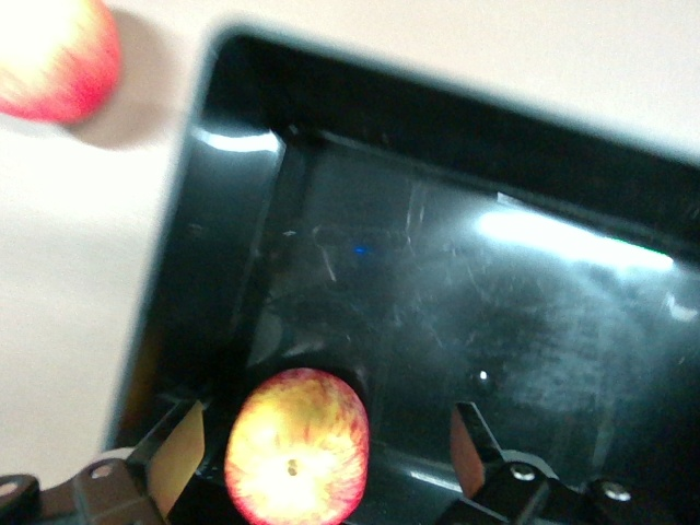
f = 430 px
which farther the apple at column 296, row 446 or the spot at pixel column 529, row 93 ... the spot at pixel column 529, row 93
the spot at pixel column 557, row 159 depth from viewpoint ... 17.5 cm
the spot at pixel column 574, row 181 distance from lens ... 19.5 cm
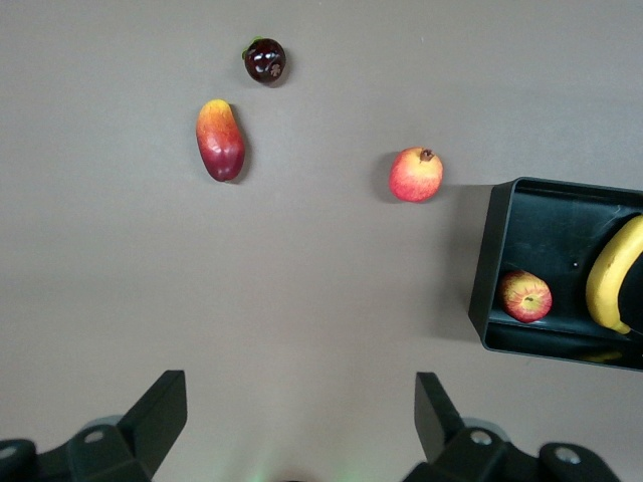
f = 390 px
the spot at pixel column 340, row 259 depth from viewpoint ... 63.9 cm
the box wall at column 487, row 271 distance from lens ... 55.9 cm
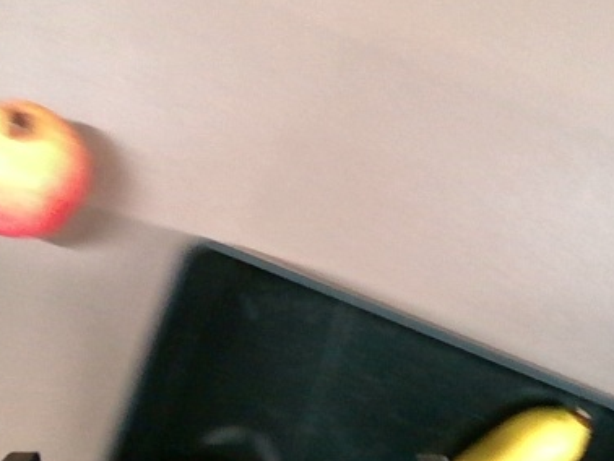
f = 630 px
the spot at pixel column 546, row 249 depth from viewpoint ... 39.3 cm
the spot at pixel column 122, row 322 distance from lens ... 40.2 cm
